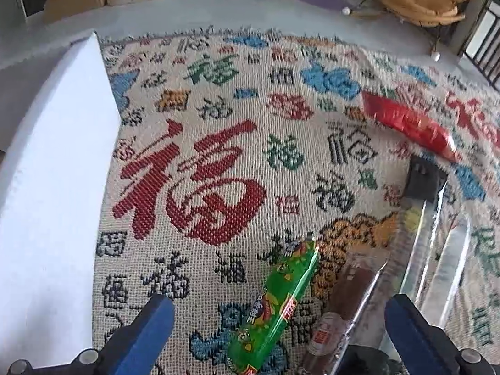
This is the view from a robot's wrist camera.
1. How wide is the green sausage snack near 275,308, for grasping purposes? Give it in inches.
About 0.8in.
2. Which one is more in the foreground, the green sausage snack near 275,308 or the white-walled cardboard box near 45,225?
The white-walled cardboard box is closer to the camera.
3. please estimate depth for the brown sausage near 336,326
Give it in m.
Roughly 0.158m.
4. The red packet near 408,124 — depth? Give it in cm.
Depth: 24.1cm.
